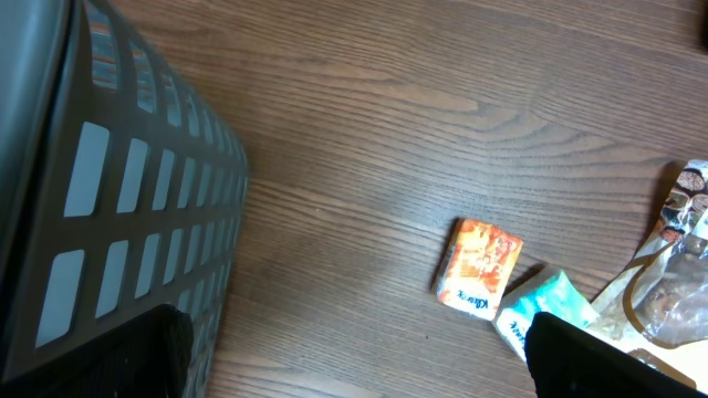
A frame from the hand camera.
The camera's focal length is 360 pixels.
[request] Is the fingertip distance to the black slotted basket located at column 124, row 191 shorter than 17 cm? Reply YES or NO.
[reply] YES
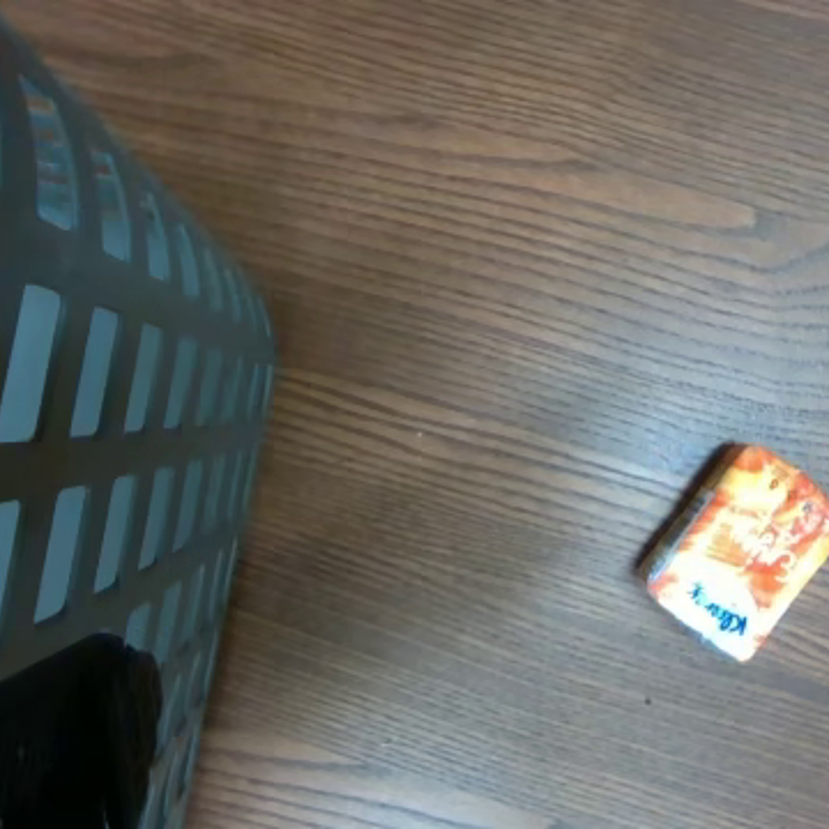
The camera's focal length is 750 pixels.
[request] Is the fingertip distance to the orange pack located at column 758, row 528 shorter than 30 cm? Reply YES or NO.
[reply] YES
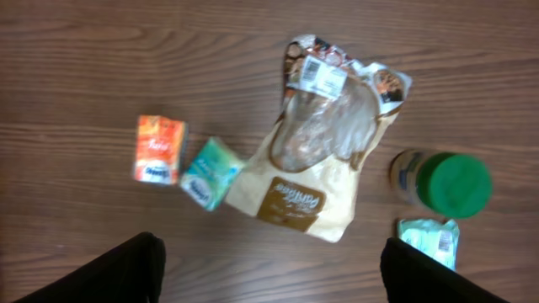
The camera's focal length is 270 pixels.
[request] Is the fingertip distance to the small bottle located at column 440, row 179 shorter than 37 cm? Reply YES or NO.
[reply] YES
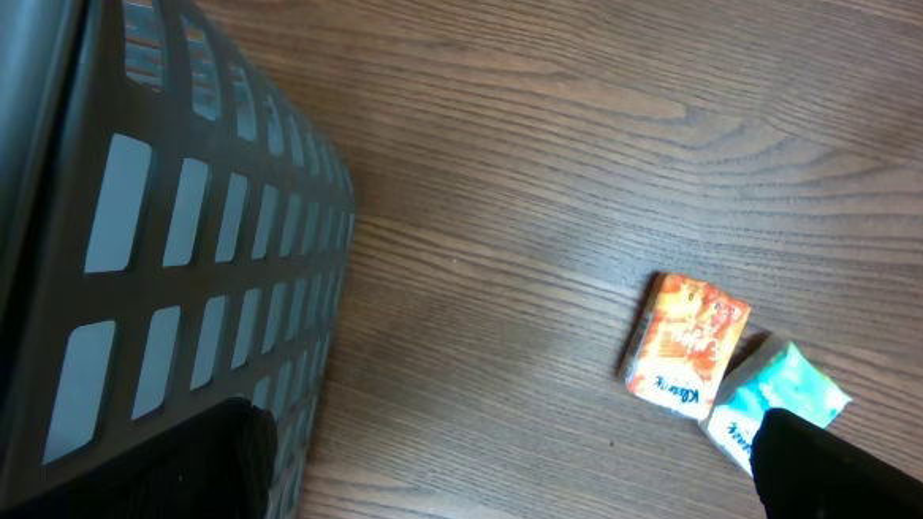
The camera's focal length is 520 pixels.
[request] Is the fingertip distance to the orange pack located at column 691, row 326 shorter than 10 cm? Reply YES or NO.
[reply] NO
